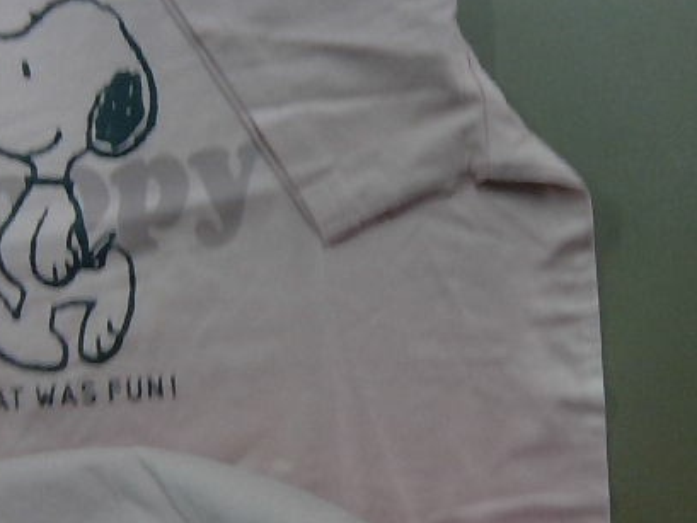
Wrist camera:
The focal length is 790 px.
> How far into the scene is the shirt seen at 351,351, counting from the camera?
About 13.6 in
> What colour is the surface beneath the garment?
Dull green
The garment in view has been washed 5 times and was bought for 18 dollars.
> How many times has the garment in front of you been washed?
It has been washed 5 times.
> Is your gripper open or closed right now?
Can't tell from this view
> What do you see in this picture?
A pale pink shirt with a Snoopy print lies on a green surface, with a pale curved shape at the bottom edge.
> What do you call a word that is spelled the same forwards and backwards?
A word spelled the same in both directions is called a palindrome.
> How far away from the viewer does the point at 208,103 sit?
About 14.2 in
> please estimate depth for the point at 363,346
About 13.6 in
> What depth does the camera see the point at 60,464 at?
About 13.4 in
